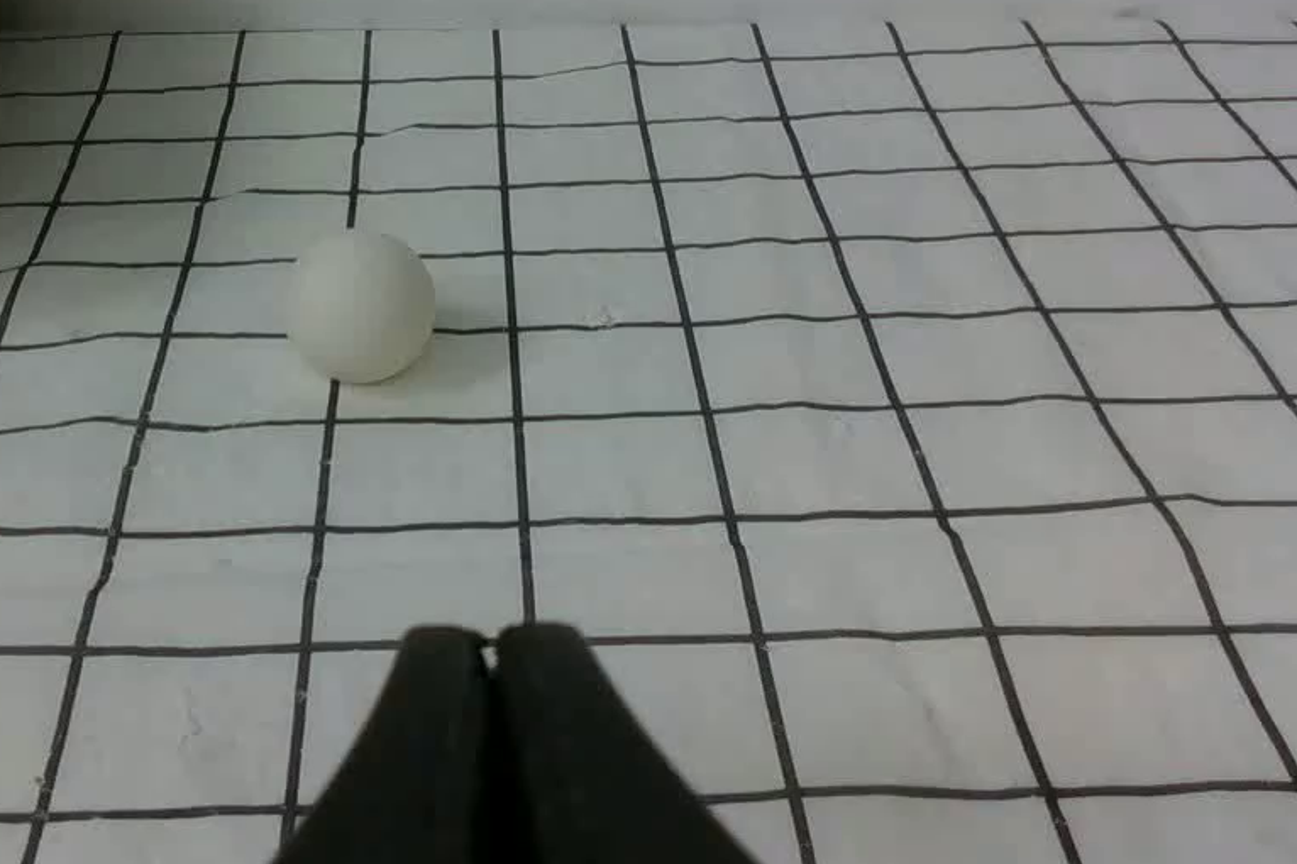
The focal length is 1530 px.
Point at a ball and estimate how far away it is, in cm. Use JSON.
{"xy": [359, 292], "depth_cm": 38.6}
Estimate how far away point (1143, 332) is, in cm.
40.5
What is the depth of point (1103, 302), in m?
0.42
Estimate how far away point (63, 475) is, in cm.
37.7
